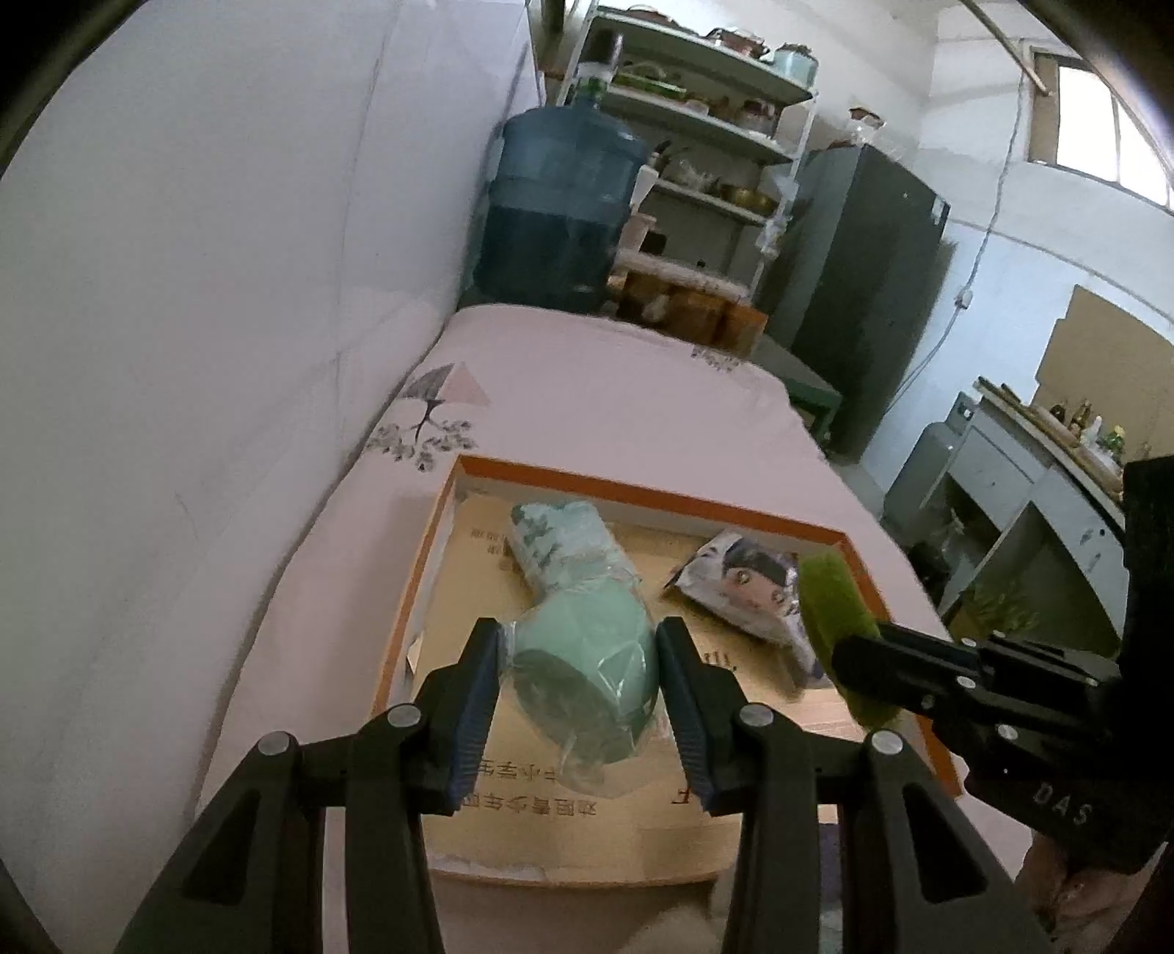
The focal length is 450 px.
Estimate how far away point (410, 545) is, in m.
0.25
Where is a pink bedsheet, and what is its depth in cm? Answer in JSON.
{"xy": [588, 382], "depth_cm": 50.0}
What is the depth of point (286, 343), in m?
0.19
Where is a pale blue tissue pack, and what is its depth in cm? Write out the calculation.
Pixel: (566, 536)
Endpoints: (512, 553), (620, 545)
Apparent span = sqrt((620 - 512)^2 + (553 - 545)^2) = 108 px
Physical span: about 5.9 cm
Distance from the camera = focal length * physical span / apparent span = 450 * 5.9 / 108 = 24.6 cm
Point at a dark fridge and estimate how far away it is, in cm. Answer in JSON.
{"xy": [866, 279], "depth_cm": 144.7}
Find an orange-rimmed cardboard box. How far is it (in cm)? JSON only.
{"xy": [639, 492], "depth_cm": 29.1}
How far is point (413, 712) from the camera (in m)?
0.08
